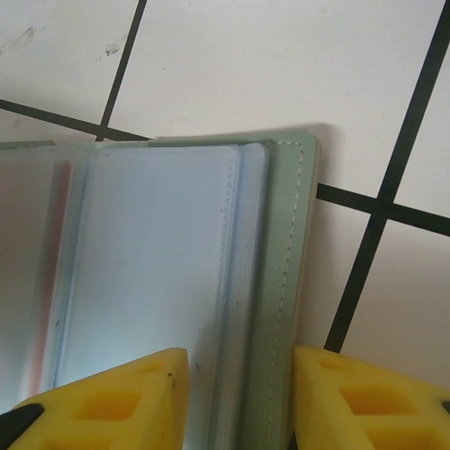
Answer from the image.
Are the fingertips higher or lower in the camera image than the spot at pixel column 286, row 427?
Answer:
Higher
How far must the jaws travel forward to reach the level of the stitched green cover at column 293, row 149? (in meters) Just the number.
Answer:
0.025
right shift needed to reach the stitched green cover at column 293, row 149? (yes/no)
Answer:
Yes
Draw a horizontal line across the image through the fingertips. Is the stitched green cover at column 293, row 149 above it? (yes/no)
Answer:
Yes
